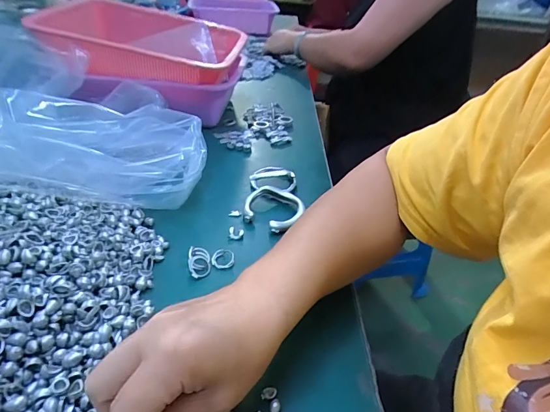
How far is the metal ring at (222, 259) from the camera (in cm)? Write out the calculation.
Endpoints: (211, 259), (234, 259)
Real size ≈ 2.3 cm
Apparent size = 234 - 211 = 23 px
Focal length ≈ 370 px
Distance = focal length · real size / apparent size = 370 · 2.3 / 23 = 37.0 cm
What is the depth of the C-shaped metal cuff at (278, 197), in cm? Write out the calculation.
Endpoints: (246, 198), (299, 218)
Real size ≈ 6.5 cm
Apparent size = √((299 - 246)² + (218 - 198)²) = 57 px
Distance = focal length · real size / apparent size = 370 · 6.5 / 57 = 42.2 cm
